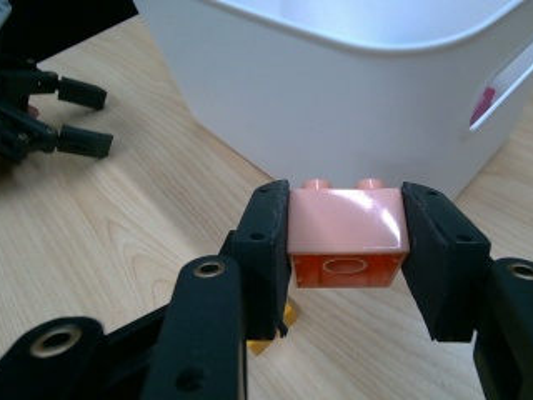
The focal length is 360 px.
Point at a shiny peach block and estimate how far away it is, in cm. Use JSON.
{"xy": [347, 229], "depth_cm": 9.8}
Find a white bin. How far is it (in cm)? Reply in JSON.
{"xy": [335, 85], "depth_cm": 14.4}
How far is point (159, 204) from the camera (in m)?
0.291
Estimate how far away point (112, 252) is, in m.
0.268
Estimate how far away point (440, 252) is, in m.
0.077
